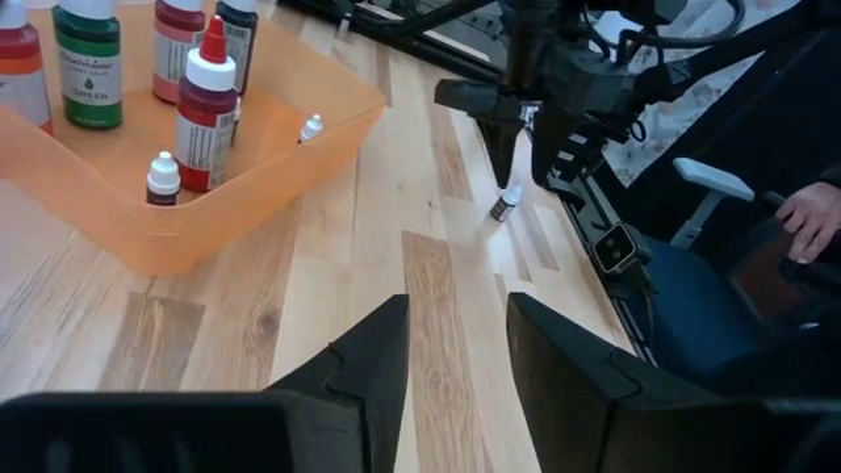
**What forward advance puts the fingertips level with the green bottle at (86,25), in centimetres? Tell me briefly.**
The green bottle at (86,25): 19.8 cm.

**Which way and how far, horizontally and vertically, to line the fingers up with the green bottle at (86,25), in centimetres? Reply in plain English.**
22.3 cm to the left and 9.2 cm up, then it's aligned.

**Tell me the gap between the fingertips and the orange tray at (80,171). (Unit: centimetres) Tell me briefly.**
22.0 cm.

**What is the Euclidean distance from the gripper fingertips to the tiny white-capped bottle at (162,179), in centimetres? Tell me briefly.**
roughly 23.7 cm

